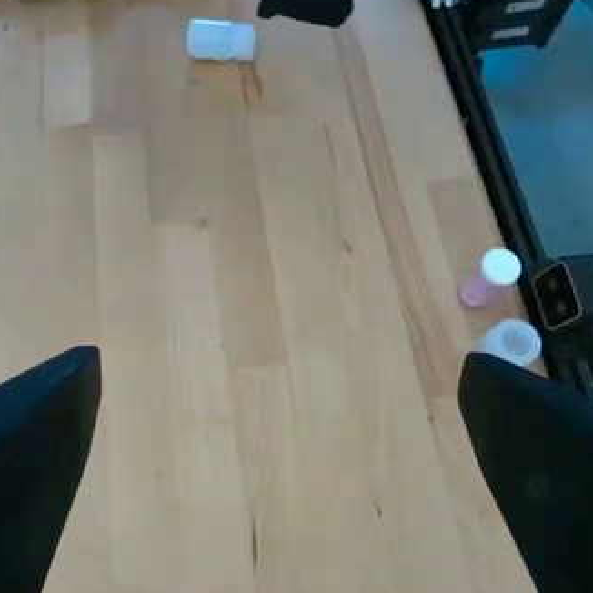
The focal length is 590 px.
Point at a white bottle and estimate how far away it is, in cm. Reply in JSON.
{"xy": [221, 40], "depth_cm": 54.2}
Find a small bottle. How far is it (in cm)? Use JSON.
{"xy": [501, 268], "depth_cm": 40.3}
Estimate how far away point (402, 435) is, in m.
0.423
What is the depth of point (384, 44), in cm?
56.3
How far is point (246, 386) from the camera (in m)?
0.440
